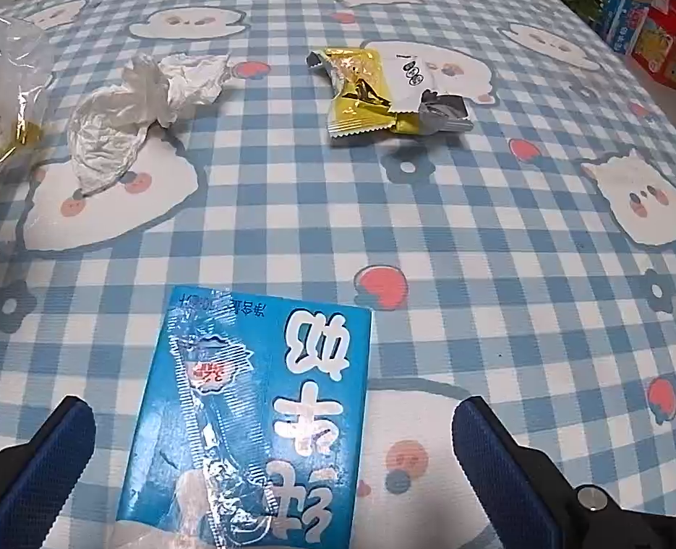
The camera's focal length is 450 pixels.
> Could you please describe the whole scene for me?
A blue package with large white Chinese characters lies on a blue and white checked cloth printed with white cartoon animals and small strawberries. Further back are some white tissue, a yellow and silver wrapper, and a clear plastic bag at the left edge. Two dark gripper fingers reach in from the bottom corners.
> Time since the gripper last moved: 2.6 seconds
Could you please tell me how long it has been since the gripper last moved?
2.6 seconds
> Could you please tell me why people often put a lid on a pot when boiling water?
A lid keeps the heat in, so the water boils sooner.
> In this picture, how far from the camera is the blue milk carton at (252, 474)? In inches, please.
4.3 in.
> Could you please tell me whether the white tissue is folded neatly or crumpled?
It is crumpled.
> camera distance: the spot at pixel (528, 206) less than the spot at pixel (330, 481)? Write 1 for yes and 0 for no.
0
